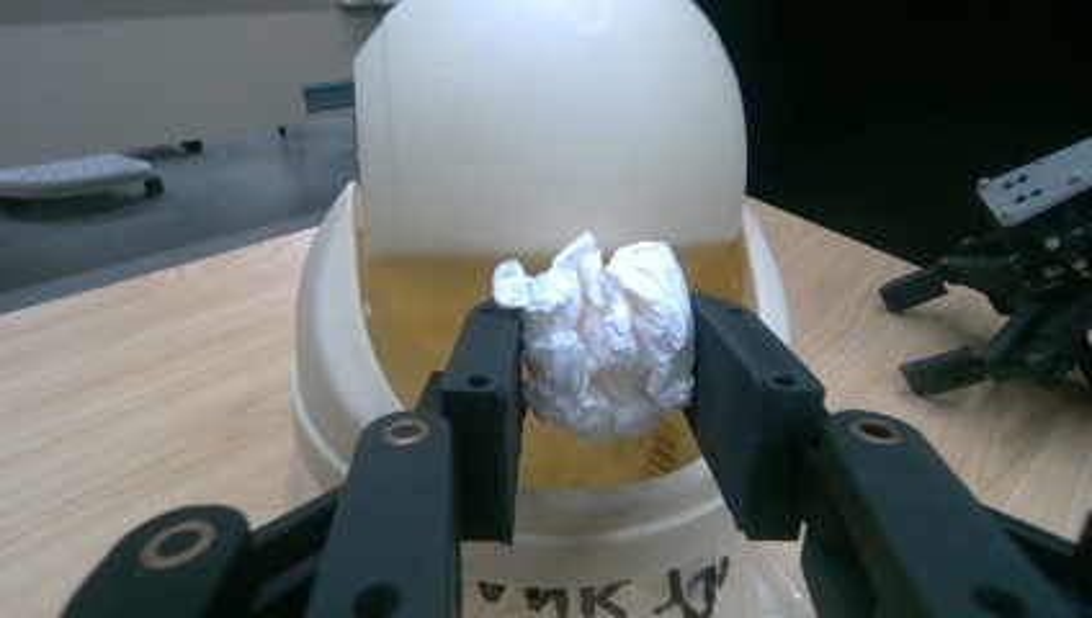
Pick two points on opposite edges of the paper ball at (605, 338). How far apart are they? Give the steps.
True size ≈ 3.5 cm
Opposite edges: (574, 242), (637, 435)
Apparent size = √((637 - 574)² + (435 - 242)²) = 203 px
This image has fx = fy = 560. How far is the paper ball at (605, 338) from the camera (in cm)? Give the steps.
Depth = focal length · true size / apparent size = 560 · 3.5 / 203 = 9.7 cm
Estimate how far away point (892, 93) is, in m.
0.779
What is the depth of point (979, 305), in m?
0.447
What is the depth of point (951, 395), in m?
0.359
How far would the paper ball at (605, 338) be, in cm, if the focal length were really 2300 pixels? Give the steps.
Depth = focal length · true size / apparent size = 2300 · 3.5 / 203 = 39.7 cm
